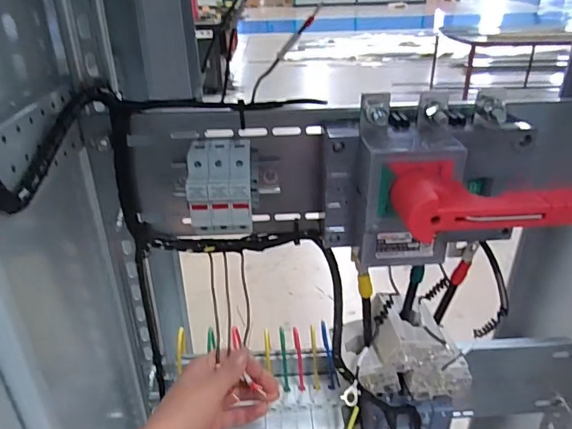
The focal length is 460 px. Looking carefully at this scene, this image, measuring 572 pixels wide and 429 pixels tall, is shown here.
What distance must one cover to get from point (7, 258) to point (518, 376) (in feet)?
2.091

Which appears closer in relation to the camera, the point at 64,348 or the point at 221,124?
the point at 221,124

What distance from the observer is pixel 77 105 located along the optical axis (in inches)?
14.21

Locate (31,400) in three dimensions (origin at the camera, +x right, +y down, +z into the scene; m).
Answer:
(-0.157, 0.115, 0.280)

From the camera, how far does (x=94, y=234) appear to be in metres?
0.484

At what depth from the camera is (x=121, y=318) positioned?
1.724 ft

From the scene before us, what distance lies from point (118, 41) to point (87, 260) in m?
0.252

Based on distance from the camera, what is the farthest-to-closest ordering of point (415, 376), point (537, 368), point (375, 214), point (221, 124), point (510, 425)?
point (510, 425) → point (537, 368) → point (415, 376) → point (221, 124) → point (375, 214)

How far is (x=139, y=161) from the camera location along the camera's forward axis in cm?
43.7

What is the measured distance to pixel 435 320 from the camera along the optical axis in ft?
1.641

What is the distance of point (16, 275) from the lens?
1.452ft

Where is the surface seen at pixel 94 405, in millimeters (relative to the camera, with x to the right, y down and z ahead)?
(-236, 235, 559)

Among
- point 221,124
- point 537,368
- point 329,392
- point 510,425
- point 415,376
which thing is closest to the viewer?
point 221,124

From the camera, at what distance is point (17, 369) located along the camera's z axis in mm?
268

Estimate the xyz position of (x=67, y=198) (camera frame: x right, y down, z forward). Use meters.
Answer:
(-0.216, -0.016, 0.450)

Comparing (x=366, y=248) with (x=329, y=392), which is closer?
(x=366, y=248)

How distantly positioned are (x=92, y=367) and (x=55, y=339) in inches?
2.66

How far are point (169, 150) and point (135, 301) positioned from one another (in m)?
0.186

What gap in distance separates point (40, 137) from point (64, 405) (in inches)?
13.97

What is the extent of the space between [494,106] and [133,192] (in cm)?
33.6

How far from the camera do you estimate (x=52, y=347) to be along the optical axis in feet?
1.668

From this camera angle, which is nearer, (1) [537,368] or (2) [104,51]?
(2) [104,51]

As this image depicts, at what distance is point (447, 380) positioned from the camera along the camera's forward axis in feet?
1.615
